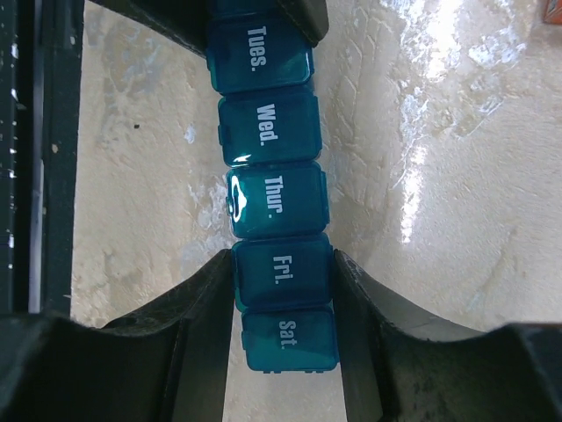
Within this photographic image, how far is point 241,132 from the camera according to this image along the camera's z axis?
135 millimetres

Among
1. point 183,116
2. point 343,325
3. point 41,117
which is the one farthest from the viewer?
point 41,117

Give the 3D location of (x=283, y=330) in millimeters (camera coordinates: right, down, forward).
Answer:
(-2, 45, 137)

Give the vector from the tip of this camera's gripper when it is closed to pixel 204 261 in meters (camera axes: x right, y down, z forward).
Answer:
(-0.045, 0.007, 0.042)

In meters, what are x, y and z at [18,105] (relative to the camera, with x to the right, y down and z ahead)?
(-0.160, -0.065, 0.203)

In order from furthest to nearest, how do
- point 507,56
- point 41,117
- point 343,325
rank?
1. point 41,117
2. point 507,56
3. point 343,325

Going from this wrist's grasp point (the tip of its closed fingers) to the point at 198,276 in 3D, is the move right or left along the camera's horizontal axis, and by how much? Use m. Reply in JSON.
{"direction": "left", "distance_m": 0.027}

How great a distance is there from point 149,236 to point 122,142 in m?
0.055

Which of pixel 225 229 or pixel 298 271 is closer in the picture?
pixel 298 271

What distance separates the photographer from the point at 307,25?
11.8 centimetres

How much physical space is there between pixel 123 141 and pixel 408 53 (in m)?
0.156

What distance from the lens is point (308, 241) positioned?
135mm

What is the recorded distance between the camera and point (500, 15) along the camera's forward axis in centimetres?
14.7

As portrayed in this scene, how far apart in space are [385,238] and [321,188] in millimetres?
54

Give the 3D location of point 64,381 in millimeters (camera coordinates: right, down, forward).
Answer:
(-26, 19, 40)

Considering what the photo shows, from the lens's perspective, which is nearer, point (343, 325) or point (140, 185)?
point (343, 325)

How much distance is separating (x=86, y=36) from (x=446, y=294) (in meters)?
0.235

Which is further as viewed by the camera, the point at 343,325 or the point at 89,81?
the point at 89,81

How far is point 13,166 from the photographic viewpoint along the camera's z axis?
206 millimetres

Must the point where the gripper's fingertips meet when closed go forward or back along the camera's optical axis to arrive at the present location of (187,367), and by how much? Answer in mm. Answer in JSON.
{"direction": "back", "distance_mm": 75}

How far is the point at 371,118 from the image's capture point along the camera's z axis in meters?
0.164

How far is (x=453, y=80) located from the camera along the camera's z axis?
0.154m

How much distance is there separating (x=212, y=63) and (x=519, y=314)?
0.575 feet

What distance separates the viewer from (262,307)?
0.451ft

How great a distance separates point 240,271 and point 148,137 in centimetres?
10.2

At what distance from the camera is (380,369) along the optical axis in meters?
0.072

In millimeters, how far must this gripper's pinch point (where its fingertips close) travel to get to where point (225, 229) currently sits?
51
